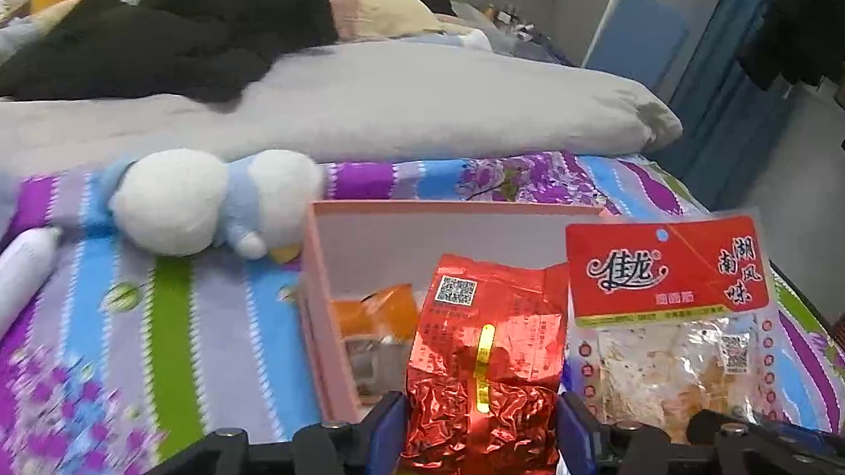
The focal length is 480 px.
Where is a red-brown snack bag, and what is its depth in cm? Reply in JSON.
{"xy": [485, 367], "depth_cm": 15.8}
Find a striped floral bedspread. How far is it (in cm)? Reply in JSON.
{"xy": [136, 352], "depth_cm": 34.7}
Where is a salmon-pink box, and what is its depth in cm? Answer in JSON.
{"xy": [360, 248], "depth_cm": 44.6}
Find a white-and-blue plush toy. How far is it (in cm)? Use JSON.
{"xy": [179, 202], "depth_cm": 38.1}
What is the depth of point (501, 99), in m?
0.836
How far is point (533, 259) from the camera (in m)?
0.556
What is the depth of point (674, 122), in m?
1.108
